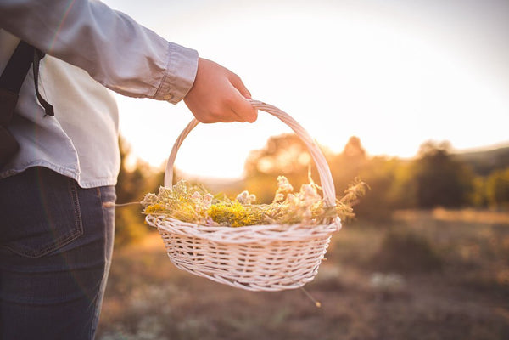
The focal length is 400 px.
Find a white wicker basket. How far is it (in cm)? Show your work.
Position in the image: (253, 241)
Endpoints: (168, 253), (338, 218)
Span in pixels = √((338 - 168)² + (253 - 218)²) = 174 px
Real span ≈ 27.0 cm
Distance from the camera = focal length · real span / span in pixels = 400 · 27.0 / 174 = 62.1 cm
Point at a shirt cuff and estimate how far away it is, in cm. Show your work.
Position in the image: (178, 74)
Endpoints: (169, 101), (187, 48)
Span in pixels = √((187 - 169)² + (101 - 48)²) = 56 px
Real span ≈ 8.6 cm
Distance from the camera = focal length · real span / span in pixels = 400 · 8.6 / 56 = 61.4 cm
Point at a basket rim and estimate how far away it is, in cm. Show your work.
Position in the image: (243, 230)
Endpoints: (147, 222), (337, 230)
Span in pixels = √((337 - 147)² + (230 - 222)²) = 190 px
Real span ≈ 28.2 cm
Distance from the camera = focal length · real span / span in pixels = 400 · 28.2 / 190 = 59.4 cm
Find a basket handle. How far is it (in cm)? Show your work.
Position in the image: (297, 130)
Endpoints: (176, 138), (324, 157)
Span in pixels = √((324 - 176)² + (157 - 138)²) = 149 px
Real span ≈ 25.3 cm
Distance from the camera = focal length · real span / span in pixels = 400 · 25.3 / 149 = 67.9 cm
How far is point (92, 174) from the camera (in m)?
0.676
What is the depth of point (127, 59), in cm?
57.2
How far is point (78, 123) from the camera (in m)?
0.679
